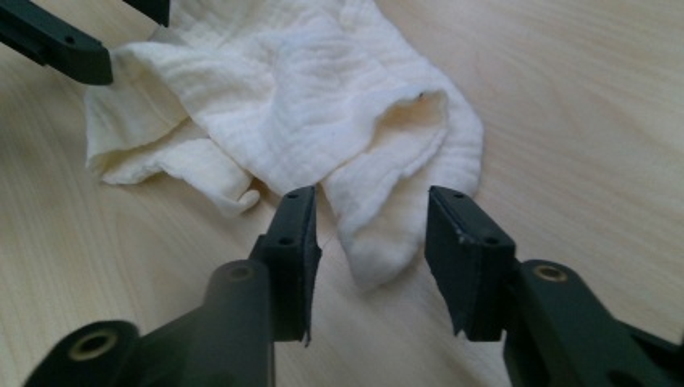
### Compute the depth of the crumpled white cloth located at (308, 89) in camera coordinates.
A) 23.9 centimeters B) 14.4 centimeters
B)

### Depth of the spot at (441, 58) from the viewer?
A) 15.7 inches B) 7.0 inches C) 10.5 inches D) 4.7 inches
B)

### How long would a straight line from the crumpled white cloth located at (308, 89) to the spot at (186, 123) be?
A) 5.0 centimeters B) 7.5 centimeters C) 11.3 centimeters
B)

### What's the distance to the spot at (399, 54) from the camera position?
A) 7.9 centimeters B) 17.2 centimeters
B)

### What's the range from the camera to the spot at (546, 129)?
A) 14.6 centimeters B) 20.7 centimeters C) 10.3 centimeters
A)

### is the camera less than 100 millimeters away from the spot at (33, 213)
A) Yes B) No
B)

